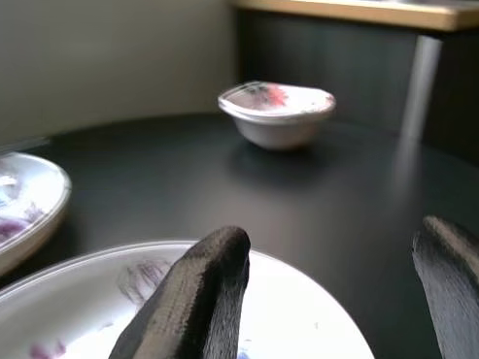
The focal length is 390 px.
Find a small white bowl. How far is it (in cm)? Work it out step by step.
Location: (280, 116)
Opposite edges: (223, 110), (320, 122)
Span in pixels = sqrt((320 - 223)**2 + (122 - 110)**2) = 98 px
Real span ~ 11.1 cm
Distance = focal length * real span / span in pixels = 390 * 11.1 / 98 = 44.2 cm
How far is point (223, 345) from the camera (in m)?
0.073
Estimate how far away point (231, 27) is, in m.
0.827
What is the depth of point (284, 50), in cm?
72.7
